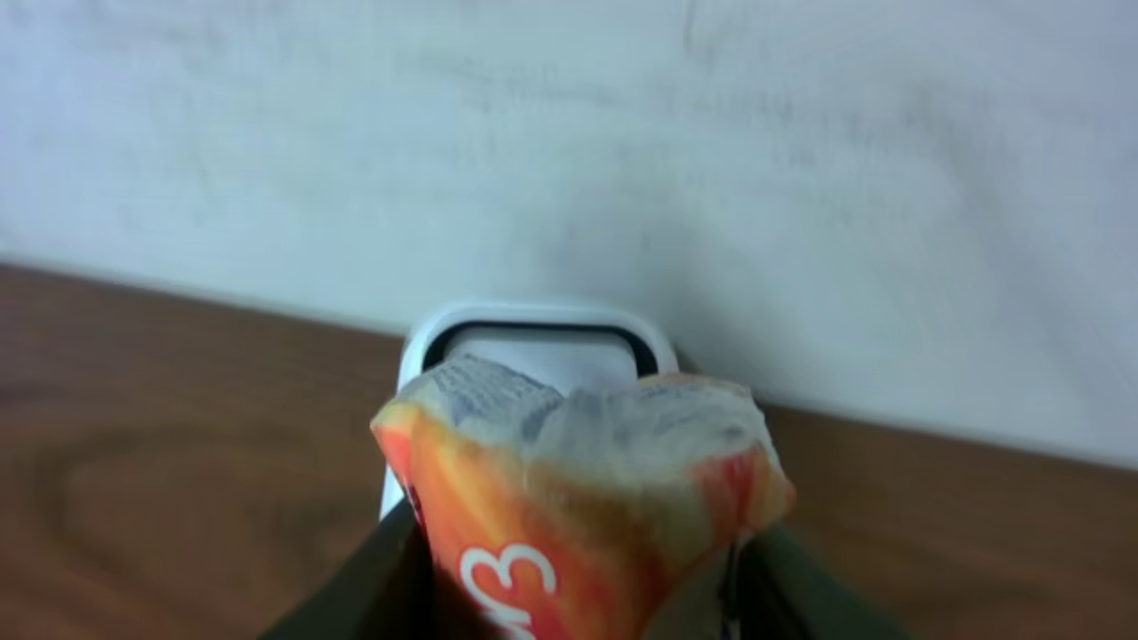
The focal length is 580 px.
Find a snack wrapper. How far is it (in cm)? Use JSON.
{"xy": [591, 496], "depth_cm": 6.4}
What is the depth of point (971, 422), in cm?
25.5
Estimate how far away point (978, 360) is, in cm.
22.7
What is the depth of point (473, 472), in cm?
6.8
